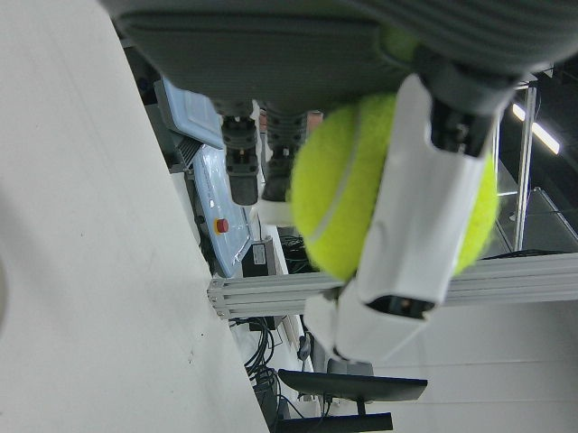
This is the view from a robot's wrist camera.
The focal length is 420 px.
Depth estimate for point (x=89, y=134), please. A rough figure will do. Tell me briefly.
420 mm.
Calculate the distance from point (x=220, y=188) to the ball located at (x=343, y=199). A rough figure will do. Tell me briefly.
Around 732 mm.
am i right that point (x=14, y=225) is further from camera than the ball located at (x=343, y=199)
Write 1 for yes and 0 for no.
1
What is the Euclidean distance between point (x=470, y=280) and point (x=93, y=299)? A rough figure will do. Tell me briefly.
~518 mm
